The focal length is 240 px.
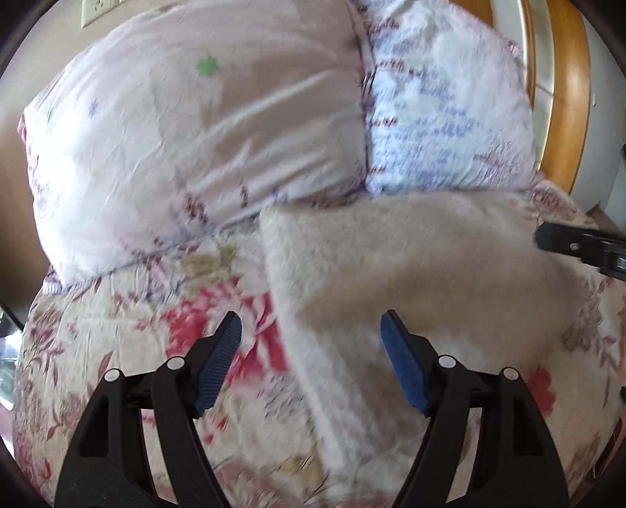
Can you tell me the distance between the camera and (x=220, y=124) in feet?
0.618

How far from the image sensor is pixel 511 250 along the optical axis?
152mm

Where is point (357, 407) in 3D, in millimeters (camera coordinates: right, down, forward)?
(21, 70, 92)

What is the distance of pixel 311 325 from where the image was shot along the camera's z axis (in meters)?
0.123

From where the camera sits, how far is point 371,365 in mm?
107

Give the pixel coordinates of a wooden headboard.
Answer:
(567, 85)

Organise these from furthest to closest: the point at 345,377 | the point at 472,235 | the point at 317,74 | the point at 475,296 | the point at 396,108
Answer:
1. the point at 396,108
2. the point at 317,74
3. the point at 472,235
4. the point at 475,296
5. the point at 345,377

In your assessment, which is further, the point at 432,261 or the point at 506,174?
the point at 506,174

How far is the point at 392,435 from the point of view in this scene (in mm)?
82

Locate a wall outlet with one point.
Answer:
[98, 7]

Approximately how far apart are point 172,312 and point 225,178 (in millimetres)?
140

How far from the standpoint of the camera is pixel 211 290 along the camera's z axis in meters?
0.200

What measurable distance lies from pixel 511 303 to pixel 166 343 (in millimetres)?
274

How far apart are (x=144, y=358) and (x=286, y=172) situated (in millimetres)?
231

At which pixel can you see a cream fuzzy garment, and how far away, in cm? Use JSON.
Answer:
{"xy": [391, 270], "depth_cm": 14.3}

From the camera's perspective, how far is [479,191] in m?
0.307

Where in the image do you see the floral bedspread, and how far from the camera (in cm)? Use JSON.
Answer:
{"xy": [117, 352], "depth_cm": 15.7}

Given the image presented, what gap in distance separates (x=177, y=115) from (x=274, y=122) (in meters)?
0.098

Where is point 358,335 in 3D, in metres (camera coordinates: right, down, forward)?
(0.024, 0.042, 0.118)

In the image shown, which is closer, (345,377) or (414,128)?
(345,377)

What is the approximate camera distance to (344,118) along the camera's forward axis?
0.257 m
